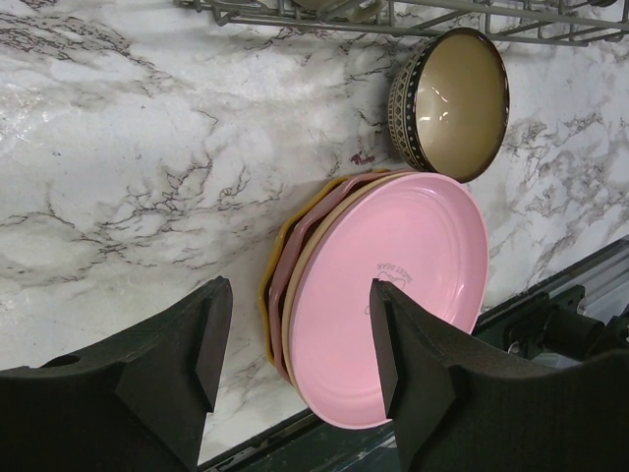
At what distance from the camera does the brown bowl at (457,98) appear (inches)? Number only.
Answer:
13.1
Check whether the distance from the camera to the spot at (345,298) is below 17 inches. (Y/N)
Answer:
Y
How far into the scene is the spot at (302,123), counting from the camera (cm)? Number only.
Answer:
28.5
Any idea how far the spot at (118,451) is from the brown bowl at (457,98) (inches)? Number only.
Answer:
13.7
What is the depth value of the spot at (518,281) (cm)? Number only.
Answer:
49.6
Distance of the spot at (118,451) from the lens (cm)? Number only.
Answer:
6.7
